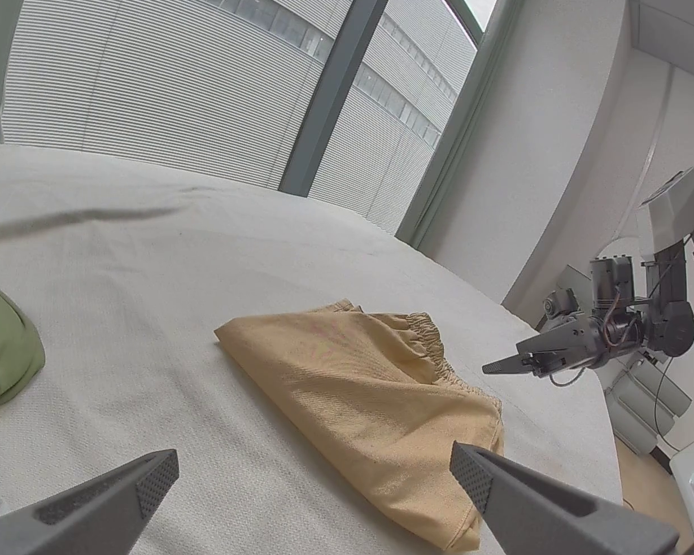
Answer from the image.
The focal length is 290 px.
(1) Quick one: depth of pixel (175, 135)? No need to be exact. Tell me briefly.
Solution: Depth: 962 millimeters.
(2) farther from camera: pixel (402, 52) or pixel (311, 228)? Tell me briefly.
Solution: It would be pixel (402, 52).
(3) Camera-to-pixel (351, 425) range? No need to be exact. Tell me briefly.
Solution: The depth is 192 millimeters.
(4) is the camera less than 260 millimeters away from pixel (154, 406)
Solution: yep
(5) I'd like the distance from the camera to pixel (160, 196). No need to be exact. Tell me briefly.
Solution: That's 550 millimeters.
(6) Could you estimate how far pixel (435, 475) is from the camera? No need to be exact. Tell me briefly.
Solution: That's 169 millimeters.
